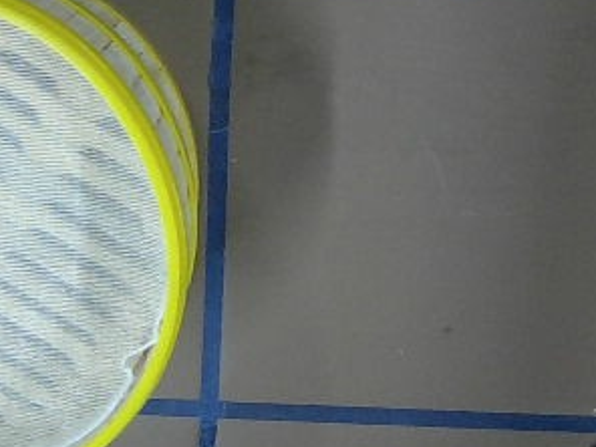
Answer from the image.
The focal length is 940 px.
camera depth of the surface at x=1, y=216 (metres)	0.383
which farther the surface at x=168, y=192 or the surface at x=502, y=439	surface at x=502, y=439
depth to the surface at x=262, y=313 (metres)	0.494
